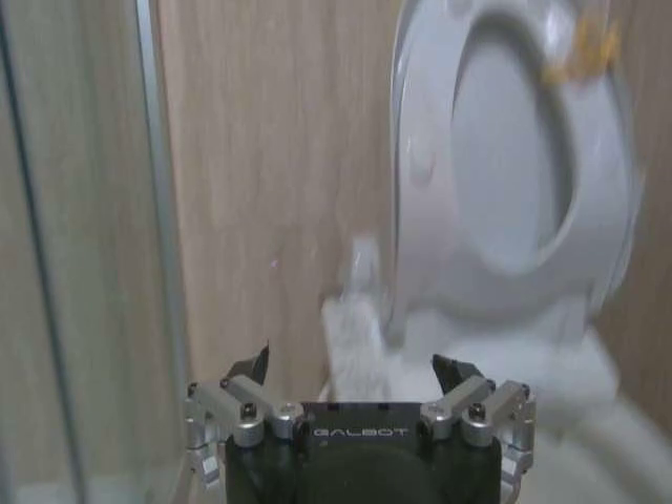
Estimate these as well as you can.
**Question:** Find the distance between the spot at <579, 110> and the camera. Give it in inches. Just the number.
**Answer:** 20.8

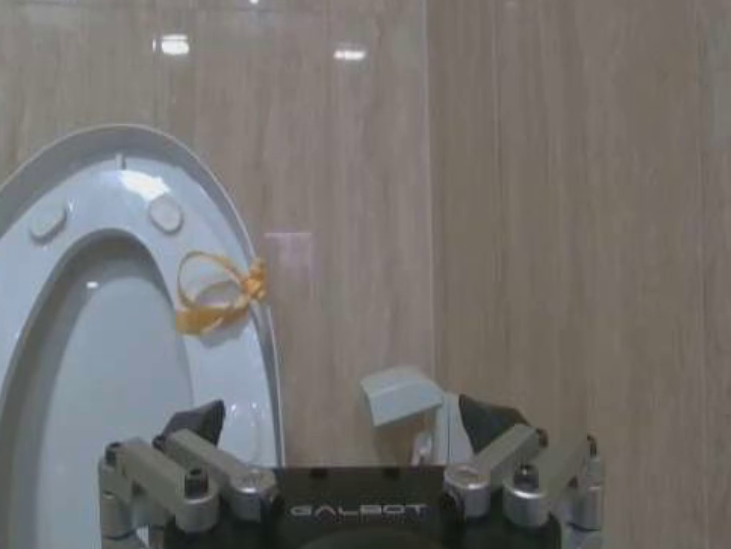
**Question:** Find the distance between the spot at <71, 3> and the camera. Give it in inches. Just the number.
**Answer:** 30.4

